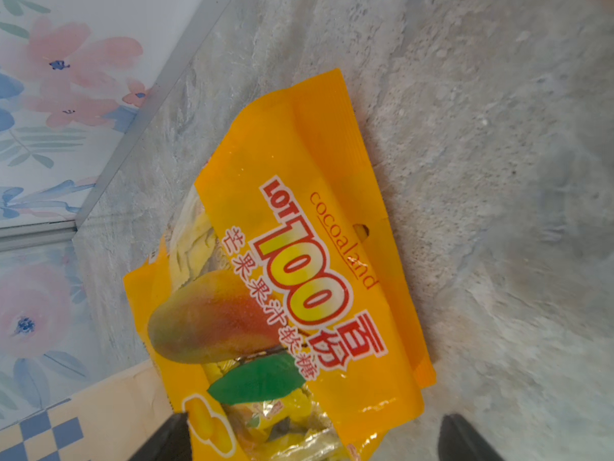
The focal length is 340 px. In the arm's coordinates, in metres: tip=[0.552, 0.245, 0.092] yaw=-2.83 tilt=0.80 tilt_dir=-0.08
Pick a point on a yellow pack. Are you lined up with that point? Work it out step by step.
Yellow pack: pixel (275, 313)
Going straight down, the gripper lands at: (400, 372)
Offset right in the picture: about -0.052 m
Offset up in the picture: about 0.011 m
Picture right, in the arm's axes = (cos(yaw), sin(yaw)) = (cos(-2.83), sin(-2.83)) = (-0.952, -0.307)
Picture up, in the arm's axes = (-sin(yaw), cos(yaw)) = (0.307, -0.952)
Move = offset right * picture right + offset up * picture up = -0.052 * (-0.952, -0.307) + 0.011 * (0.307, -0.952) = (0.053, 0.005) m
Goal = tip + move = (0.552, 0.245) + (0.053, 0.005) = (0.605, 0.250) m
Length of the move = sqrt(0.053^2 + 0.005^2) = 0.053 m
Lined up (within 0.02 m)? 0.053 >= 0.02, so no
